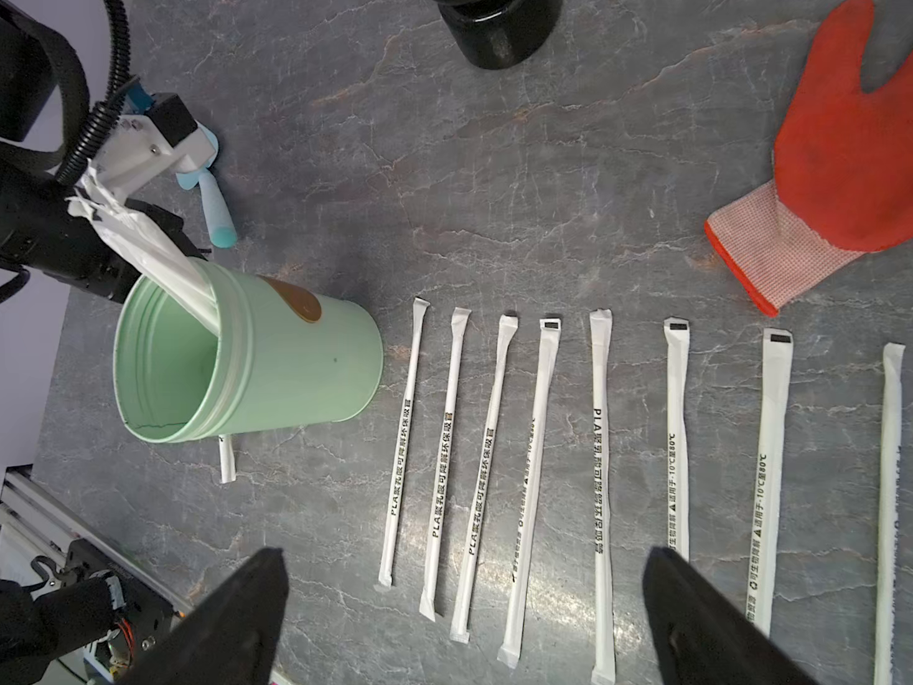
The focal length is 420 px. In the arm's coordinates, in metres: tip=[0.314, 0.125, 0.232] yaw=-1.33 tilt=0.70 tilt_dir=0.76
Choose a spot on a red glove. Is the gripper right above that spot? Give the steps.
Red glove: at (894, 142)
Spot straight below the gripper: (583, 456)
Error right in the picture ≈ 0.174 m
Error up in the picture ≈ 0.171 m
Picture right, in the arm's axes = (cos(yaw), sin(yaw)) = (cos(-1.33), sin(-1.33)) = (0.238, -0.971)
Picture up, in the arm's axes = (-sin(yaw), cos(yaw)) = (0.971, 0.238)
Move = error right × picture right + error up × picture up = 0.174 × (0.238, -0.971) + 0.171 × (0.971, 0.238) = (0.207, -0.128) m
Goal = tip + move = (0.314, 0.125) + (0.207, -0.128) = (0.521, -0.003) m
Distance to move = √(0.207² + (-0.128)²) = 0.243 m
Lined up (within 0.02 m)? 0.243 ≥ 0.02, so no
